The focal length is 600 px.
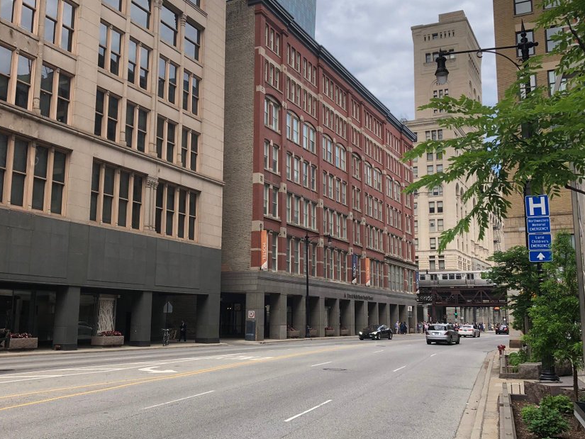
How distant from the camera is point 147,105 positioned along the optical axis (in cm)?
4189

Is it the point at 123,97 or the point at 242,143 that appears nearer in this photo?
the point at 123,97

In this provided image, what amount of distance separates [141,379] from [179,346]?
23000 mm

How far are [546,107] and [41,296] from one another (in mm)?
35447

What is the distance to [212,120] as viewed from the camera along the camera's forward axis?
4828 cm

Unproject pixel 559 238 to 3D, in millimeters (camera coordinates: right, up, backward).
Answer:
(6893, -493, -15618)

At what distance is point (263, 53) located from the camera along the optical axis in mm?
56932

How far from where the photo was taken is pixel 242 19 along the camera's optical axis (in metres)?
57.6

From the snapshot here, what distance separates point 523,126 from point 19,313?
34380 millimetres

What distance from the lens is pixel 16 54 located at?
32.3 m

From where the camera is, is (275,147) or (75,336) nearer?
(75,336)

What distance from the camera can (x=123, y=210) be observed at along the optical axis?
3928 centimetres

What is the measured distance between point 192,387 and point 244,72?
4443 cm

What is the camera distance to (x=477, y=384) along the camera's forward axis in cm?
1980

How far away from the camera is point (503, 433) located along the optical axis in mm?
9648

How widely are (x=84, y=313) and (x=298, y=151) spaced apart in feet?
102

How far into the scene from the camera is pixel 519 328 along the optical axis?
30285mm

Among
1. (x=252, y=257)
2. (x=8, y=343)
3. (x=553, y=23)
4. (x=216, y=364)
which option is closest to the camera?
(x=553, y=23)

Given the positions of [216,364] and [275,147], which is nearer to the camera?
[216,364]

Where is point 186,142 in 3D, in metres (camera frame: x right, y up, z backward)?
(-8.08, 5.87, -45.88)

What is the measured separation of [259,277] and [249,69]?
19552 mm

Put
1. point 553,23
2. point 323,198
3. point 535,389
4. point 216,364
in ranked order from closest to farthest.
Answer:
point 553,23 → point 535,389 → point 216,364 → point 323,198

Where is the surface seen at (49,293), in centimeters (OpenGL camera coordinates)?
(-1484, -454, -3686)
